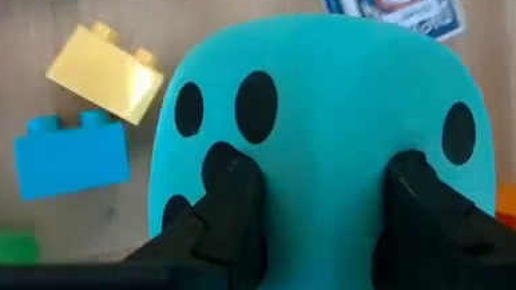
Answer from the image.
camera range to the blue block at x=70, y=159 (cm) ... 13
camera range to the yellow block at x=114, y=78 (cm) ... 14
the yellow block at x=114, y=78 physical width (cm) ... 2
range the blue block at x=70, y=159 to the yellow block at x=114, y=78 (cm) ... 3
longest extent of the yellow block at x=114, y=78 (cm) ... 3
